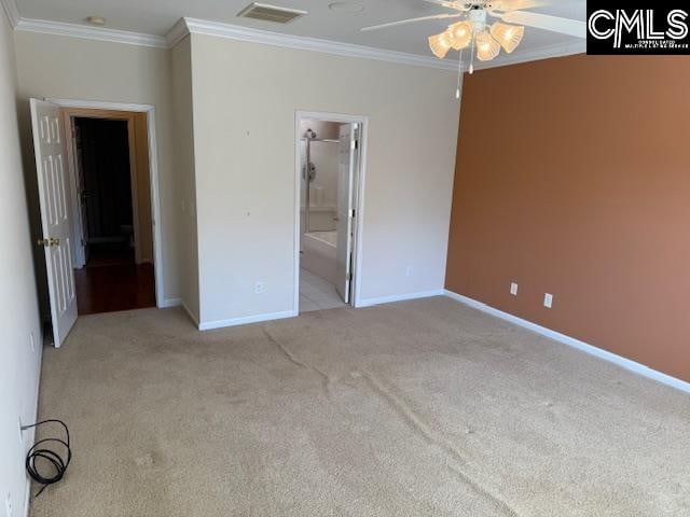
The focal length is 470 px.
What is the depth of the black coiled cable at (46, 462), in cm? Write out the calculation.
Endpoints: (29, 424), (38, 496)
Real size ≈ 37.0 cm
Apparent size = √((38 − 29)² + (496 − 424)²) = 73 px
Distance = focal length × real size / apparent size = 470 × 37.0 / 73 = 238.2 cm
